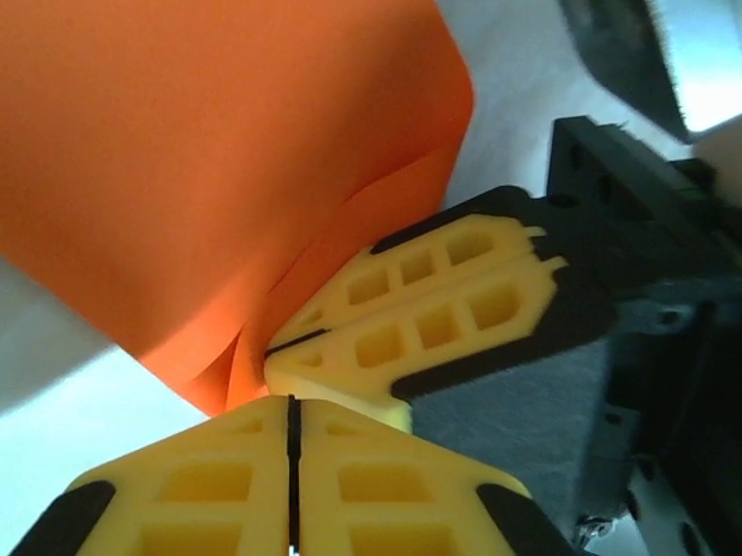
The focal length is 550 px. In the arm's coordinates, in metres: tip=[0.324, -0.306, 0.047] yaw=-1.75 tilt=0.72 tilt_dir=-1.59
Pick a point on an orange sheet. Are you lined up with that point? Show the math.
Orange sheet: at (178, 94)
Going straight down, the gripper lands at: (202, 351)
Gap right in the image: about -0.001 m
Gap up in the image: about 0.053 m
Image right, in the arm's axes = (cos(yaw), sin(yaw)) = (cos(-1.75), sin(-1.75)) = (-0.178, -0.984)
Image up, in the arm's axes = (-sin(yaw), cos(yaw)) = (0.984, -0.178)
Move = gap right * image right + gap up * image up = -0.001 * (-0.178, -0.984) + 0.053 * (0.984, -0.178) = (0.052, -0.008) m
Goal = tip + move = (0.324, -0.306) + (0.052, -0.008) = (0.376, -0.314) m
Distance to move = sqrt(0.052^2 + (-0.008)^2) = 0.053 m
Lined up (within 0.02 m)? 0.053 >= 0.02, so no
